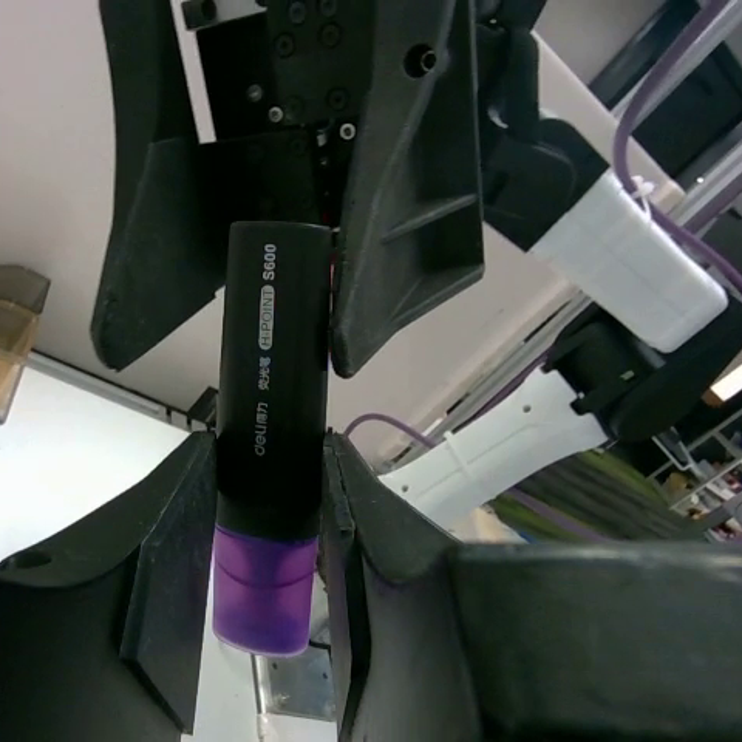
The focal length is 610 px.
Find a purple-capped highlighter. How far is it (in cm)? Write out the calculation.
Location: (277, 294)
Edges: (262, 652), (279, 223)
Apparent size = √((279 - 262)² + (652 - 223)²) = 429 px
Physical size ≈ 10.0 cm
Distance from the camera = focal length · physical size / apparent size = 610 · 10.0 / 429 = 14.2 cm
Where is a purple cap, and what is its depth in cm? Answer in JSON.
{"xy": [263, 578], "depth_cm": 14.1}
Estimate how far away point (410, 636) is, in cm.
4.9
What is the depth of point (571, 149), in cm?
28.5
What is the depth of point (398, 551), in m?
0.076
